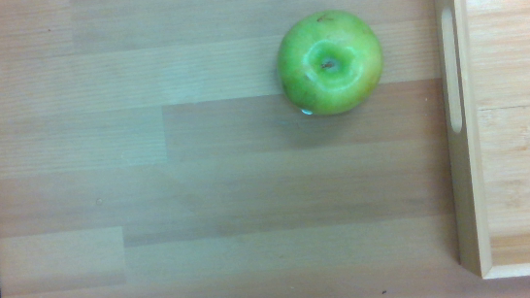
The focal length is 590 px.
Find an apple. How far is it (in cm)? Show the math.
Pixel: (330, 56)
Endpoints: (280, 77), (380, 47)
Span in pixels = √((380 - 280)² + (77 - 47)²) = 104 px
Real span ≈ 6.4 cm
Depth = focal length · real span / span in pixels = 590 · 6.4 / 104 = 36.3 cm
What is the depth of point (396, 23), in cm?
41.3
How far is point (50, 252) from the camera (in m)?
0.41
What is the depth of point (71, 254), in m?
0.41
